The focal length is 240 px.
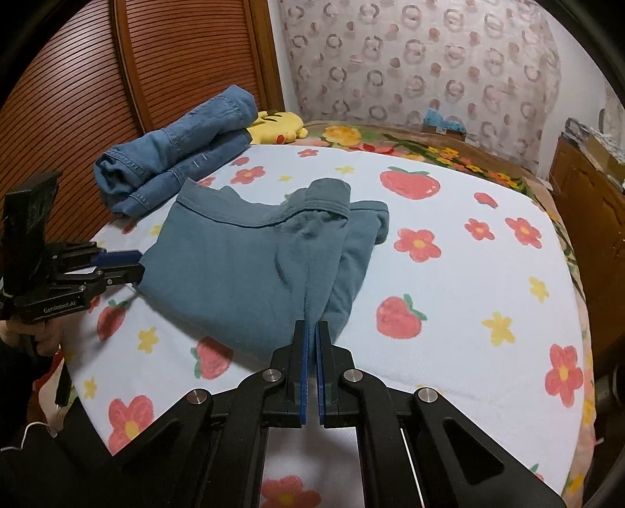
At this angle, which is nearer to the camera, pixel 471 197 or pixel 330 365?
pixel 330 365

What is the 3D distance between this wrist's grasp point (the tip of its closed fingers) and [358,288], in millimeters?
49

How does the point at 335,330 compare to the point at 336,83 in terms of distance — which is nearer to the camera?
the point at 335,330

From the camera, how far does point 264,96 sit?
3.396 feet

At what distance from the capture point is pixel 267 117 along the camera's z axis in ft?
3.247

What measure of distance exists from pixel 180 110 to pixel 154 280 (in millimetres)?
883

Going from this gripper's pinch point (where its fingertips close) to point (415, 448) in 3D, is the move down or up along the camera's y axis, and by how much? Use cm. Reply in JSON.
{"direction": "down", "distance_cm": 1.9}

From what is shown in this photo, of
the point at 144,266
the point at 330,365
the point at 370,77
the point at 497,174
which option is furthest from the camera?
the point at 370,77

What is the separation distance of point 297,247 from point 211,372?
100mm

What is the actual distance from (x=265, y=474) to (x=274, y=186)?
0.904 feet

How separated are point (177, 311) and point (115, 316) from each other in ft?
0.284

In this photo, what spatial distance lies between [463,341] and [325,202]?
0.137 m

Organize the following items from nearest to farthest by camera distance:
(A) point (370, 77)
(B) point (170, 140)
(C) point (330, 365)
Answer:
(C) point (330, 365), (B) point (170, 140), (A) point (370, 77)

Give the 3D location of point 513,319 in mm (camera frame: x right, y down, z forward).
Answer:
(146, 38, 130)

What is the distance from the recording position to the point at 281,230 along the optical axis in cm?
18.4

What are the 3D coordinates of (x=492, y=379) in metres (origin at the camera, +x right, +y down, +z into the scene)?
(0.111, 0.069, 0.108)

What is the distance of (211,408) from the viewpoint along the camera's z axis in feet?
0.210

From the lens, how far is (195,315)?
15.0 cm

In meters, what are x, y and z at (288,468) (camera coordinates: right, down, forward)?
(-0.011, 0.103, 0.094)

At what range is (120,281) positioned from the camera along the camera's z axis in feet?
0.545

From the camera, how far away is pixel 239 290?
156mm

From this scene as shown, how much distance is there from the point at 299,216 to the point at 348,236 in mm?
39

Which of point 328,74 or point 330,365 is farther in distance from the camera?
point 328,74

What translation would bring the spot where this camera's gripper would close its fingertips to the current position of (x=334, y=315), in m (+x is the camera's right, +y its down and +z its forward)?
(0.012, -0.009, 0.010)

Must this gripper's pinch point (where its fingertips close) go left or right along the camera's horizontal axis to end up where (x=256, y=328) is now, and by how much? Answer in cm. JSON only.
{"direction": "left", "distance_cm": 3.3}

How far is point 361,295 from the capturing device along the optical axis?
0.539 feet

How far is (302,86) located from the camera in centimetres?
167.1
